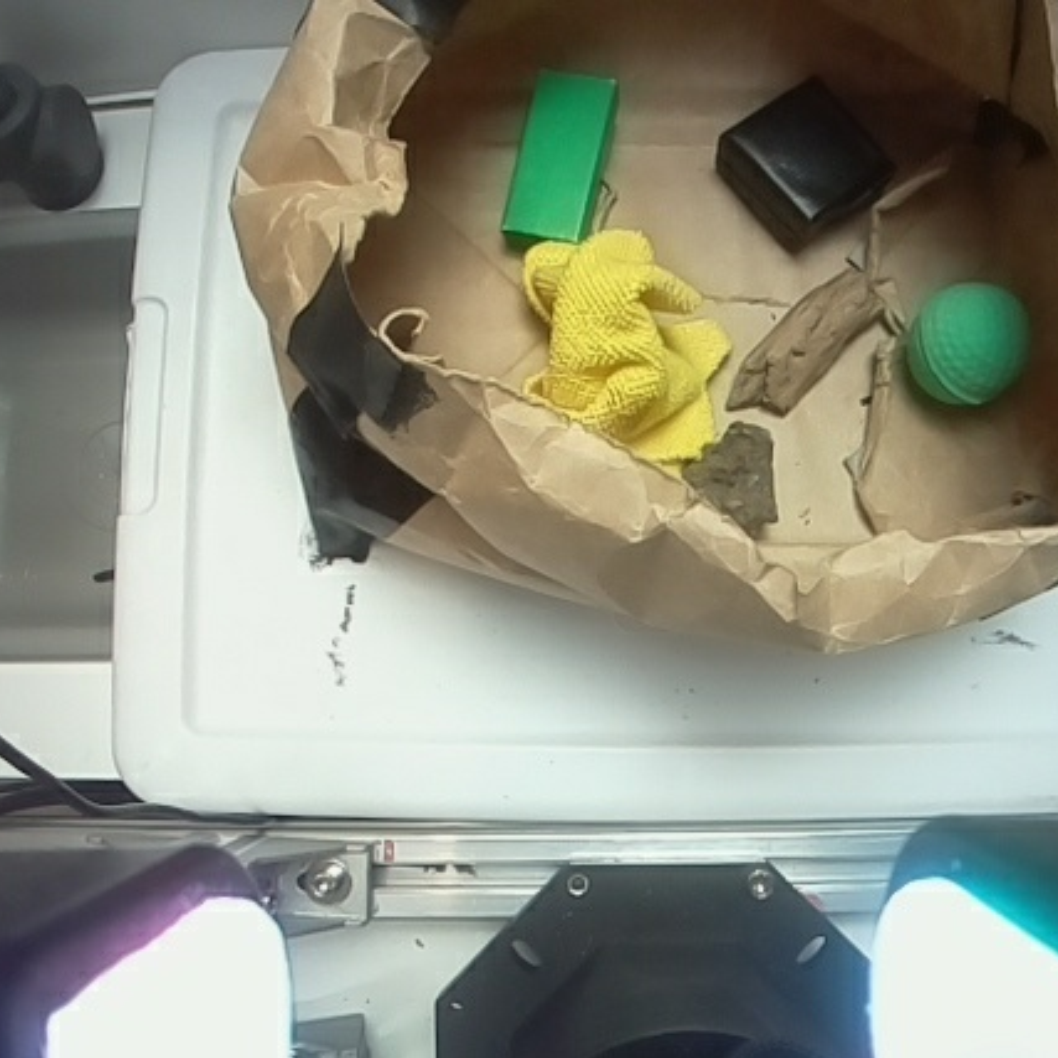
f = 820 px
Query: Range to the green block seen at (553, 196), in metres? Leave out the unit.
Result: 0.283
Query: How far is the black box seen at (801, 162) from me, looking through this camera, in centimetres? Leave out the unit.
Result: 27.8
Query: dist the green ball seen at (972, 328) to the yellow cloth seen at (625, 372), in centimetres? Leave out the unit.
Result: 12.2
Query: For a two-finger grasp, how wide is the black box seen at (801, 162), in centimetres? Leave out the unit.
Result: 4.5
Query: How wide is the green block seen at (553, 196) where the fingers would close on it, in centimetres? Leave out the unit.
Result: 3.0
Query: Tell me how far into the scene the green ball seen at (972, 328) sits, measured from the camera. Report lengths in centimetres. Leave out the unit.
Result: 26.6
